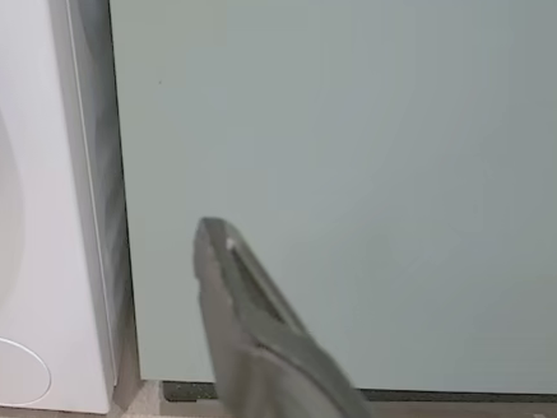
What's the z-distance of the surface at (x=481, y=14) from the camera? Roughly 0.438 m from the viewpoint.
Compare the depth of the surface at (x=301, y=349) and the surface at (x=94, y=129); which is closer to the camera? Going with the surface at (x=301, y=349).
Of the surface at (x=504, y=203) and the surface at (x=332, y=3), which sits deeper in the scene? It's the surface at (x=504, y=203).
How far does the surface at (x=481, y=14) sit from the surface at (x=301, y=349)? I get 0.400 m.
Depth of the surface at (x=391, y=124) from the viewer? Maybe 0.478 m.
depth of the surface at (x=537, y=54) Approximately 0.462 m.
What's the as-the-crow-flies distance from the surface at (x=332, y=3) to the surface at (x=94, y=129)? About 0.191 m.
